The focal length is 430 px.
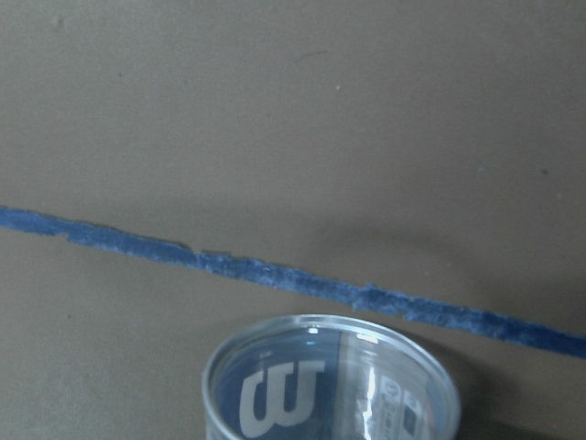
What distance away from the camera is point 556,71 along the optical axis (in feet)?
0.44

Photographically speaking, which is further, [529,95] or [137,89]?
[137,89]

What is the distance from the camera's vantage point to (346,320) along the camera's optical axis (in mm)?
163

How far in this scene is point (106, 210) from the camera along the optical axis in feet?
0.57

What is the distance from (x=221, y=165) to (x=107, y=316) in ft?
0.28

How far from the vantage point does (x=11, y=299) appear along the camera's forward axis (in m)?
0.19

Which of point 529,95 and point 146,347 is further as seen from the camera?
point 146,347

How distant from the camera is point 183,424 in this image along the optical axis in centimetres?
19.2

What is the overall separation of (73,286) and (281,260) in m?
0.09

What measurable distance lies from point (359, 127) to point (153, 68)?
0.255ft

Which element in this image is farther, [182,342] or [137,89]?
[182,342]

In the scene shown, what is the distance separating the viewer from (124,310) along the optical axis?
183 mm

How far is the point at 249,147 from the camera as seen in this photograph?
157 mm

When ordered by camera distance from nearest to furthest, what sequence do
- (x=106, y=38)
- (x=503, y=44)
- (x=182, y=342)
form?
(x=503, y=44) → (x=106, y=38) → (x=182, y=342)

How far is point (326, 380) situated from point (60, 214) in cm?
12.8

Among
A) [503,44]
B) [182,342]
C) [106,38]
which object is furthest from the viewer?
[182,342]

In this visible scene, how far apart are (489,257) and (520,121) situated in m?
0.05

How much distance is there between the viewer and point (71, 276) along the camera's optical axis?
183mm

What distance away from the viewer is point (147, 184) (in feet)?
0.55

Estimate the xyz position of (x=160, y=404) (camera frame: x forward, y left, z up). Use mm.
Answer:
(192, 60, -83)

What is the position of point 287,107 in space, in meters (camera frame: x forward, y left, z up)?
(0.152, 0.002, 0.040)

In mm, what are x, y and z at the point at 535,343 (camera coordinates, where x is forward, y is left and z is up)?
(156, -89, -45)

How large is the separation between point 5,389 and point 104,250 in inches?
3.79
